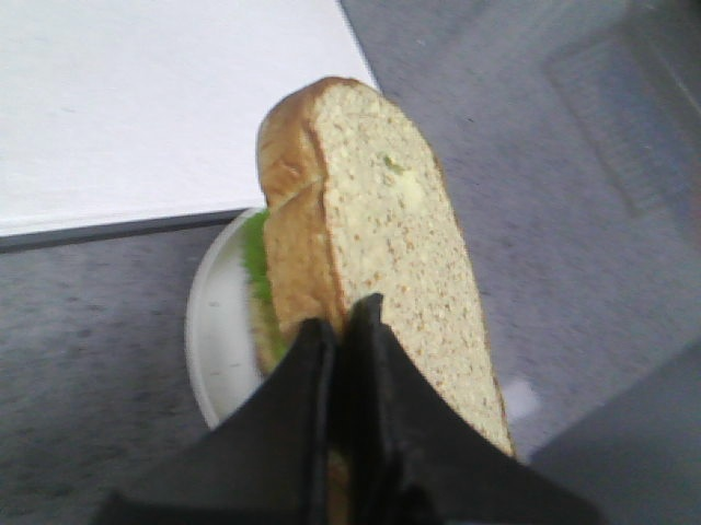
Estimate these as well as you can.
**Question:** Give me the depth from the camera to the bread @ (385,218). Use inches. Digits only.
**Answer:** 5.9

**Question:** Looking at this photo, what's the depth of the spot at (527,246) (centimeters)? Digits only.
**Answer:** 45.7

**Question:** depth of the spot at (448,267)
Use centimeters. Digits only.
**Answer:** 18.5

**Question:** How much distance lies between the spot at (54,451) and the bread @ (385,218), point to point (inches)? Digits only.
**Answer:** 7.0

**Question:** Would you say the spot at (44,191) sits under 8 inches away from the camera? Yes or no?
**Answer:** No

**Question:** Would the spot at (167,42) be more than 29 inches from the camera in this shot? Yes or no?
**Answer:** No

